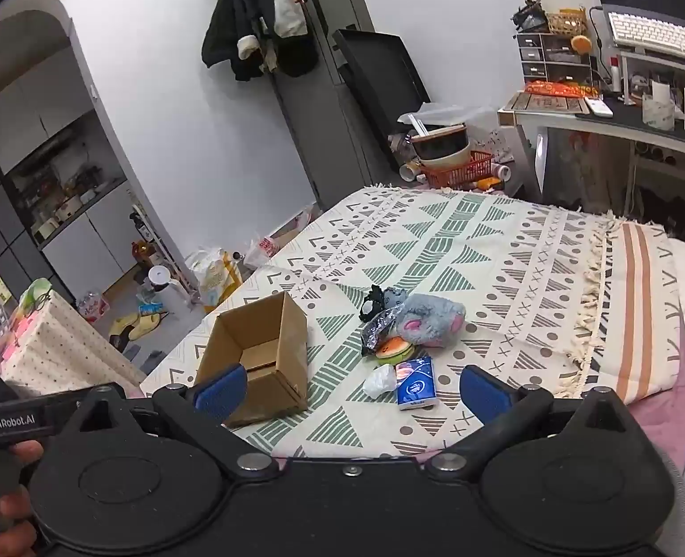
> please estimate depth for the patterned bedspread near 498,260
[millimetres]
566 mm
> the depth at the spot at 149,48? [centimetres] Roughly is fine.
108 cm
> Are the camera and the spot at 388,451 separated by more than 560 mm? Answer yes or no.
No
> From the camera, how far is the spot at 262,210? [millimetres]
1809 mm
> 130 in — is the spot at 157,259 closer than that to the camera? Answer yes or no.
Yes
